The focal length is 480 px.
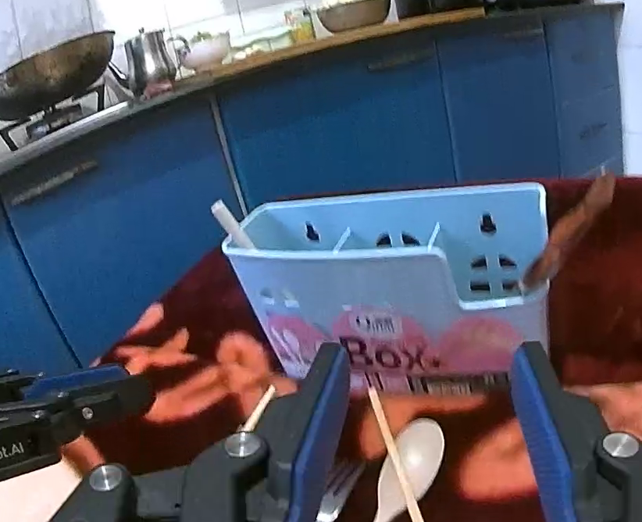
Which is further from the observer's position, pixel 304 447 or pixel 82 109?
pixel 82 109

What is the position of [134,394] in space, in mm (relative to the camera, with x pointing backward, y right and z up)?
(-207, -89, -62)

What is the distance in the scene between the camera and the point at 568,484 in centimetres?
6.8

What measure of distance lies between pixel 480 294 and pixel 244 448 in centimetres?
25.0

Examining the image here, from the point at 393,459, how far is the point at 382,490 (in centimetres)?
1.8

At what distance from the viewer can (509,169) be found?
108.7 centimetres

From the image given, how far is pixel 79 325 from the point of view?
72.2 cm

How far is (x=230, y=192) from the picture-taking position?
2.592ft

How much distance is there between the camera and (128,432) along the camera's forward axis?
322 millimetres

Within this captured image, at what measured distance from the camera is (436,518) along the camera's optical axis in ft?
0.661

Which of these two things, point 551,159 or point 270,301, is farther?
point 551,159

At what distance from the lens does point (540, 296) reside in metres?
0.225

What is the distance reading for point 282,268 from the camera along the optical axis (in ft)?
0.907

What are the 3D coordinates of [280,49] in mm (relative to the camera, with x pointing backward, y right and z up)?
(-727, -77, 339)

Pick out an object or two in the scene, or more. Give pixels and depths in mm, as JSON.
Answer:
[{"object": "spoon", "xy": [408, 461], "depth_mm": 229}]

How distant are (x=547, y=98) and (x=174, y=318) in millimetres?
1065

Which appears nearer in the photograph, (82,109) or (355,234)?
(355,234)

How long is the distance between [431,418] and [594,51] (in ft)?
4.358
